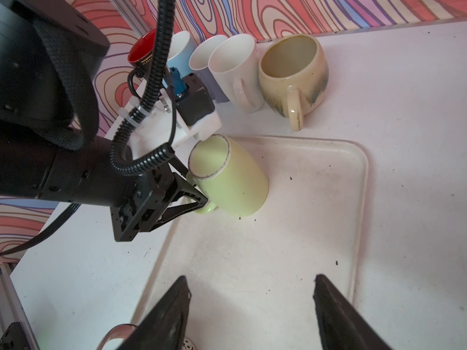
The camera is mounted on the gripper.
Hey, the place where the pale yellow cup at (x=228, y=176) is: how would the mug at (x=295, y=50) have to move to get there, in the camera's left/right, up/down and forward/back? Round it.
Left: 9 cm; down: 18 cm; back: 8 cm
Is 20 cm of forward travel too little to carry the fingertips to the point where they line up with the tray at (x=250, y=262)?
No
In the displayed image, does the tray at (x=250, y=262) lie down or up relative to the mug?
Down
